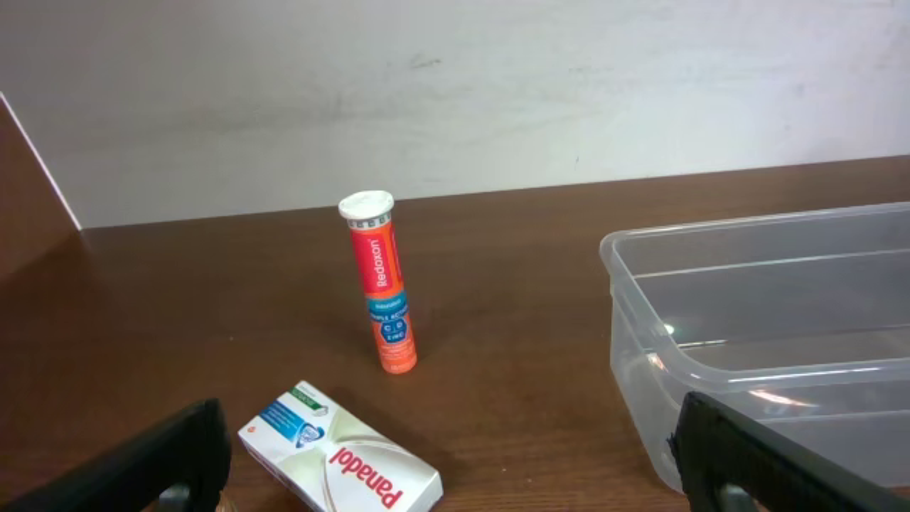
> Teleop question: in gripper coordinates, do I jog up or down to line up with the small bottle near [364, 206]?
down
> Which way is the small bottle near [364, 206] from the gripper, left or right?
left
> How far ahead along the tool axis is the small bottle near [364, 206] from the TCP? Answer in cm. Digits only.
19.3
